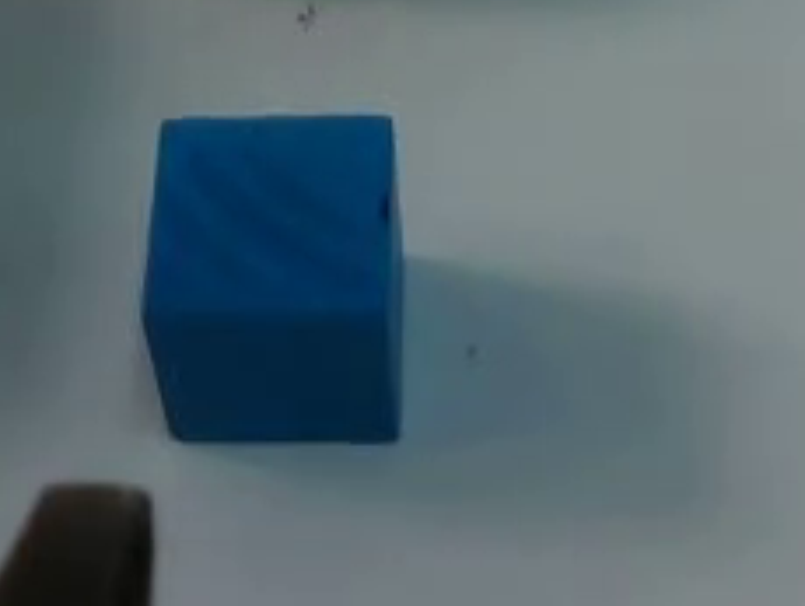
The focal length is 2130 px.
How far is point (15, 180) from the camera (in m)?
0.51
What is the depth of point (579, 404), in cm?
45.4
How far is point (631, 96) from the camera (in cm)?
50.8
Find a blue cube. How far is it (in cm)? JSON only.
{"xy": [278, 271], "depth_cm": 41.9}
